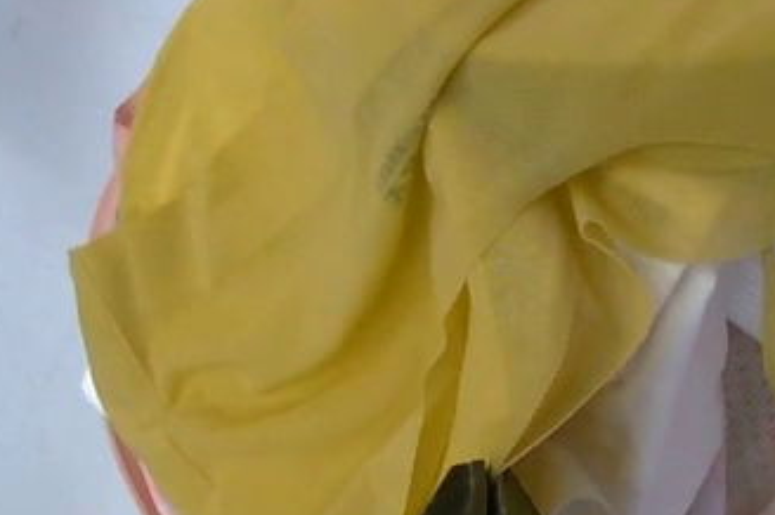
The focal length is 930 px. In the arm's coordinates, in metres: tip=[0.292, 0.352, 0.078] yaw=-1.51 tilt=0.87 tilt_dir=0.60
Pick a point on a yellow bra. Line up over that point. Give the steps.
Yellow bra: at (509, 353)
Where the gripper would land: (537, 436)
Gap right in the picture ~ 0.006 m (as if seen from straight overhead; perspective puts the point's pixel left of the landing spot)
Gap up in the picture ~ 0.019 m
Picture right, in the arm's axes = (cos(yaw), sin(yaw)) = (cos(-1.51), sin(-1.51)) = (0.061, -0.998)
Picture up, in the arm's axes = (-sin(yaw), cos(yaw)) = (0.998, 0.061)
Move = gap right * picture right + gap up * picture up = 0.006 * (0.061, -0.998) + 0.019 * (0.998, 0.061) = (0.019, -0.005) m
New position = tip + move = (0.292, 0.352) + (0.019, -0.005) = (0.311, 0.347) m
Length of the move = sqrt(0.019**2 + (-0.005)**2) = 0.01965 m
Already lined up (within 0.02 m)? 0.01965 < 0.02, so yes
